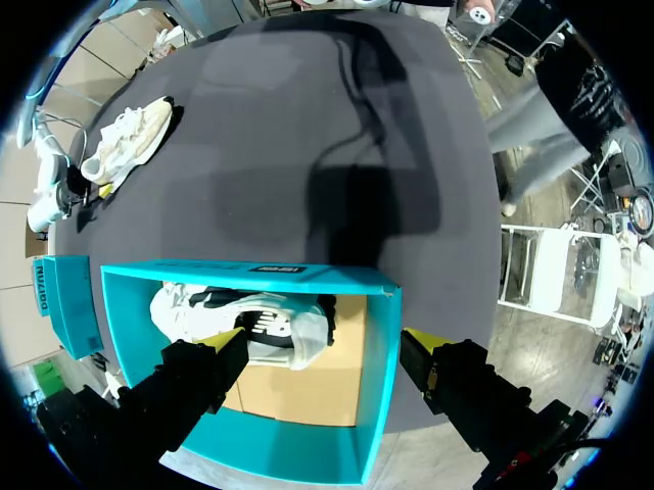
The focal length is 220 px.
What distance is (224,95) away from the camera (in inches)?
11.95

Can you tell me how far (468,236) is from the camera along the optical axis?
282 mm

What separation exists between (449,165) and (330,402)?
428 millimetres

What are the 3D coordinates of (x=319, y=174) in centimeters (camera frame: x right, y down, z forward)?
(-0.9, -10.8, 29.5)

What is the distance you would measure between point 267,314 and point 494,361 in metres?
1.630

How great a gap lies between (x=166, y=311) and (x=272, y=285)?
8.18 inches

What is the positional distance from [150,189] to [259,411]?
47.9cm

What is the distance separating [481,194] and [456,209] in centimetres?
6.5

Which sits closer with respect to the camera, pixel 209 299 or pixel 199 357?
pixel 199 357

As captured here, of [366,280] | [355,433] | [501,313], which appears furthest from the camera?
[501,313]

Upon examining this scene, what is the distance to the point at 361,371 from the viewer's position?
290 mm

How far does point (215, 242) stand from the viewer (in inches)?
12.06

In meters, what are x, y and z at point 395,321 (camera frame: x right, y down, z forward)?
(0.054, 0.054, 0.152)

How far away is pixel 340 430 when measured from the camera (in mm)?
283

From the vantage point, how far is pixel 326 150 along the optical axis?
29.3cm

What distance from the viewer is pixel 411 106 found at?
0.283 meters

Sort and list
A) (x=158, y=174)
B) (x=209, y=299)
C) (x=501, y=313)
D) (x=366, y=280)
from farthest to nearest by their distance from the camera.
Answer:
(x=501, y=313) → (x=158, y=174) → (x=209, y=299) → (x=366, y=280)

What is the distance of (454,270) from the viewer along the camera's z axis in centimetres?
28.4

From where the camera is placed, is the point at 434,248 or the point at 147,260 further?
the point at 147,260

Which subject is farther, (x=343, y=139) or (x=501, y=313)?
(x=501, y=313)

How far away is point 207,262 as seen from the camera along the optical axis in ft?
0.921

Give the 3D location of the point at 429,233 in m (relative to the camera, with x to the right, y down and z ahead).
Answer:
(0.150, -0.024, 0.286)

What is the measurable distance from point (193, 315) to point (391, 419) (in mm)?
367
